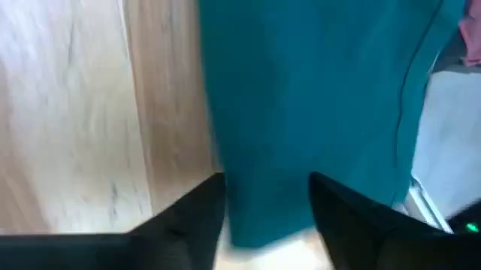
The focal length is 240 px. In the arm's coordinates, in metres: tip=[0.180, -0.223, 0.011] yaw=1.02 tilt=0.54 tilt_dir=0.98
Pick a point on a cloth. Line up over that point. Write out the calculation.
Cloth: pixel (316, 97)
Going straight down, the gripper lands at: (256, 173)
Error right in the image ≈ 0.031 m
Error up in the image ≈ 0.033 m
Image right, in the arm's axes = (cos(yaw), sin(yaw)) = (cos(1.02), sin(1.02)) = (0.523, 0.852)
Image up, in the arm's axes = (-sin(yaw), cos(yaw)) = (-0.852, 0.523)
Move = error right × image right + error up × image up = 0.031 × (0.523, 0.852) + 0.033 × (-0.852, 0.523) = (-0.012, 0.044) m
Target = tip + move = (0.180, -0.223) + (-0.012, 0.044) = (0.168, -0.179) m
Length of the move = √((-0.012)² + 0.044²) = 0.046 m
Lined up to begin with (within 0.02 m)? 0.046 ≥ 0.02, so no
